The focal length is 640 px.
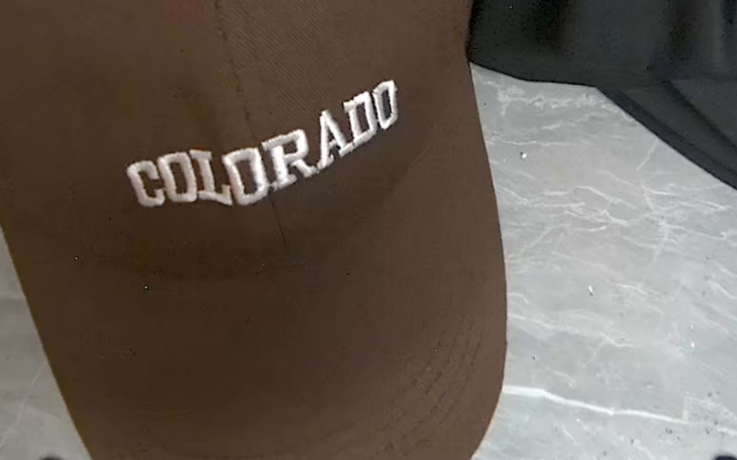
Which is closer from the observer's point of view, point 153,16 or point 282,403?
point 153,16

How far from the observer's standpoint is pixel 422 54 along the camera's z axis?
180mm

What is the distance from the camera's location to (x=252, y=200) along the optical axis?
0.165 m

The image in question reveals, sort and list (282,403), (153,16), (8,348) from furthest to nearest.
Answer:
1. (8,348)
2. (282,403)
3. (153,16)

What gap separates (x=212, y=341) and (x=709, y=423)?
0.176 meters

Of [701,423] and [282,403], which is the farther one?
[701,423]

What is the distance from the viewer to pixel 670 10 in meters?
0.191

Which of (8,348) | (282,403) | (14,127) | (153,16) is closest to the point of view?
(153,16)

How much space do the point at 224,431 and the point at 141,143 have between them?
0.088 meters

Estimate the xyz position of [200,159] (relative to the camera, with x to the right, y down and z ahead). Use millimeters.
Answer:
(-41, -17, 157)

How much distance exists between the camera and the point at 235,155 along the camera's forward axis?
15.4cm

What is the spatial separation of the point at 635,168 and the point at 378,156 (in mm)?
120

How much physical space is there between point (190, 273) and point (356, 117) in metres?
0.064

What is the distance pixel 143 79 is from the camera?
0.148 metres

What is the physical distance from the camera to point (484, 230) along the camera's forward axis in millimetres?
234

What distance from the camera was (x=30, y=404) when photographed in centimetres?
23.5

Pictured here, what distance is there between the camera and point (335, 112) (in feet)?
0.529

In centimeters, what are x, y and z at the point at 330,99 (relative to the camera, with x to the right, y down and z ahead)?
(-1.0, -3.1, 15.9)

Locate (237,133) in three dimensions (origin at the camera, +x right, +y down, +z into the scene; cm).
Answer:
(-3.1, -2.2, 15.1)

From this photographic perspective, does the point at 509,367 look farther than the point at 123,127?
Yes

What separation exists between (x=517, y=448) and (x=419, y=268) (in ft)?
0.231

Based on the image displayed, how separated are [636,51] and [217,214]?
14.0cm

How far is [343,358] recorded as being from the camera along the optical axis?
8.10 inches
